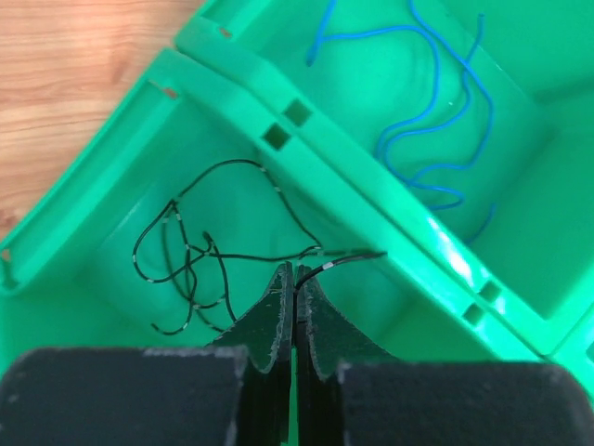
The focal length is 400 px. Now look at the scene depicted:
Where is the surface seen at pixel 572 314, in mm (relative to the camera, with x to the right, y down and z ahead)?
(99, 33, 142)

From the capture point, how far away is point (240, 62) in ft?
0.41

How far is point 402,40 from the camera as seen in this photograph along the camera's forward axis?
7.79 inches

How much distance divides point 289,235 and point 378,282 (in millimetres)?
54

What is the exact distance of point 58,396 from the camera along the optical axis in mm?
31

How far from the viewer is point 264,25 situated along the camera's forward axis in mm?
160

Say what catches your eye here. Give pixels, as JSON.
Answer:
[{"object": "black cable", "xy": [176, 251]}]

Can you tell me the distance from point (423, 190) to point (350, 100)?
6.0 cm

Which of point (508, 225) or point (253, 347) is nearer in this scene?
point (253, 347)

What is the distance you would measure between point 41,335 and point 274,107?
115 millimetres

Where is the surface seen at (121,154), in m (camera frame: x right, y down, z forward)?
(-0.065, -0.025, 0.149)

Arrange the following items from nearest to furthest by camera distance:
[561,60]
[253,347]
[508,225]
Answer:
1. [253,347]
2. [561,60]
3. [508,225]

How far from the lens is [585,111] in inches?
7.44

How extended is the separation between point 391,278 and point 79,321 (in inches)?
5.79

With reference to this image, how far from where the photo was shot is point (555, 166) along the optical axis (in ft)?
0.65

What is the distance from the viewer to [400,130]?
204mm

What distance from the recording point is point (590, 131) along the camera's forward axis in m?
0.19

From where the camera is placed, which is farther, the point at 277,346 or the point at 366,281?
the point at 366,281
